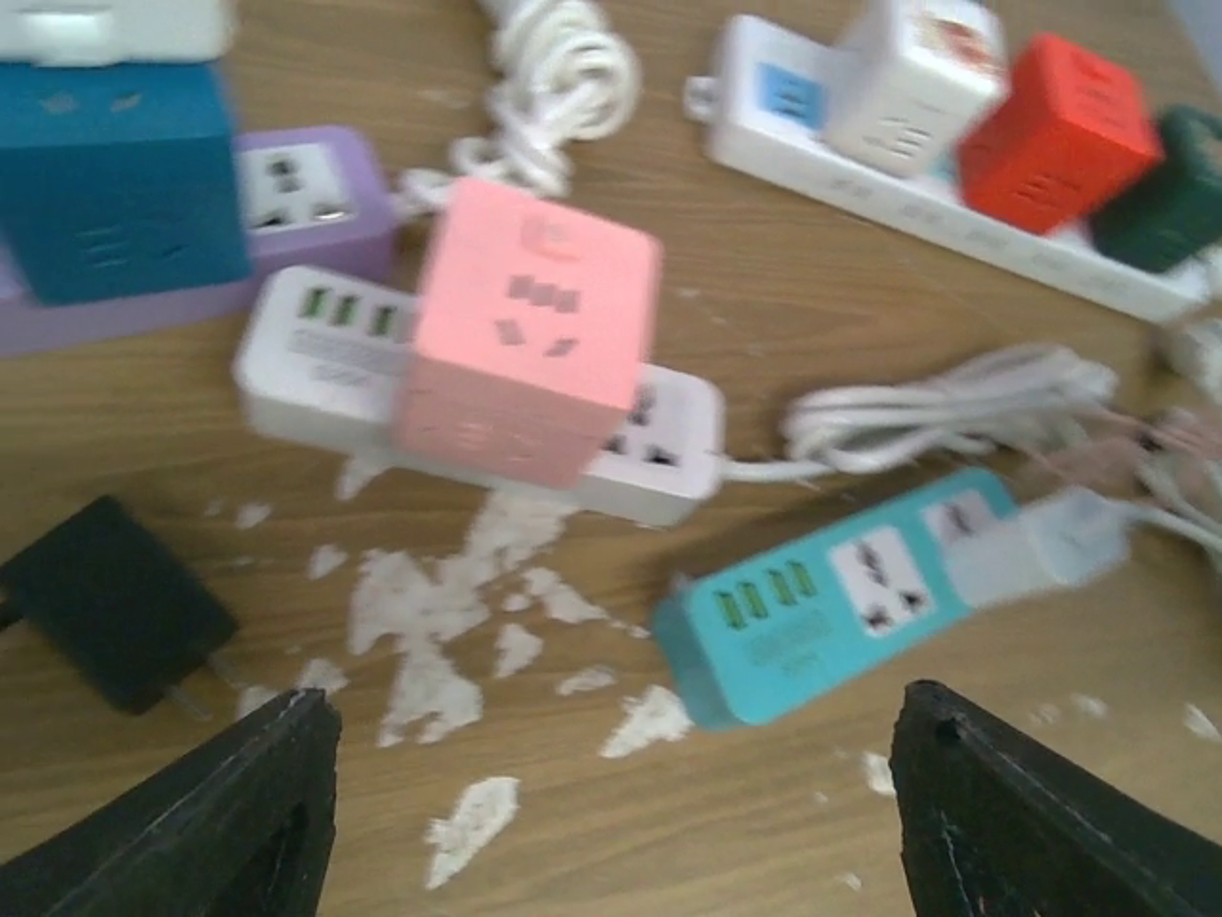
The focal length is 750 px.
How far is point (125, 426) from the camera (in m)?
0.233
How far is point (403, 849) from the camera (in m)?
0.216
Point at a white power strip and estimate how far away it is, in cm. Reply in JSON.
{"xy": [760, 104], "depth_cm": 35.0}
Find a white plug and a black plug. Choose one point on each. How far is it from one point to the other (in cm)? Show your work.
White plug: pixel (1062, 539), depth ≈ 24.9 cm
Black plug: pixel (134, 619), depth ≈ 19.2 cm
Difference across the image ≈ 27.6 cm
Depth difference = 24.9 − 19.2 = 5.7 cm
Total distance = √(difference across the image² + depth difference²) = √(27.6² + 5.7²) = 28.2 cm
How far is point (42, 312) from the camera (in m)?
0.217
